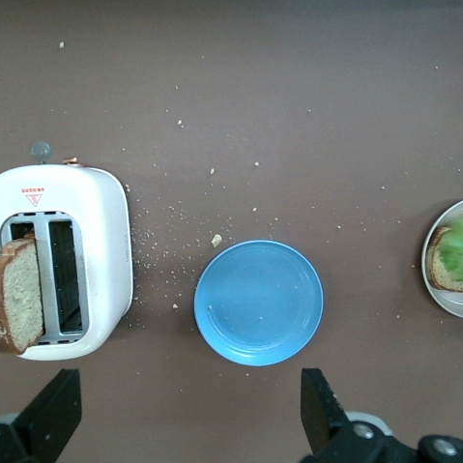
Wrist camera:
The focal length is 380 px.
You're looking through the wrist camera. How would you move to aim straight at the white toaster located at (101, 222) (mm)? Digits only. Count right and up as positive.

(-118, 54)

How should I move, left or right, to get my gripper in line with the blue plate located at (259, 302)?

right

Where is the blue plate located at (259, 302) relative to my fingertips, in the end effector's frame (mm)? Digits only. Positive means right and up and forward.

(78, -80, 419)

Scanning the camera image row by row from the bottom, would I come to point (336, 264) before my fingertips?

no

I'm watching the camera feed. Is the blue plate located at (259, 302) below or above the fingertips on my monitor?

above

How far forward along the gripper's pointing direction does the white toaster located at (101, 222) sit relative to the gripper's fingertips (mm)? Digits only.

259

